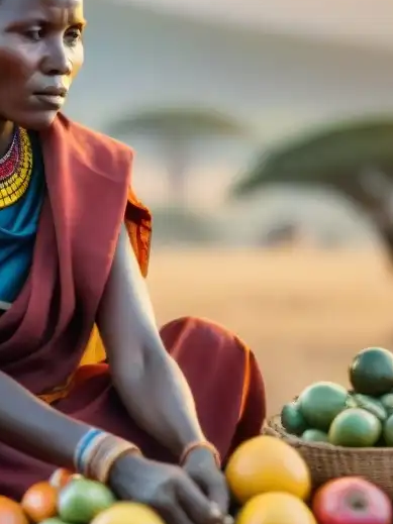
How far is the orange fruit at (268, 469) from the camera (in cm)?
441.0
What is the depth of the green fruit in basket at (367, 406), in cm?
478.9
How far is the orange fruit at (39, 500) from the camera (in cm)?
438.7
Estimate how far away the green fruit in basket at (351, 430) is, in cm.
462.9
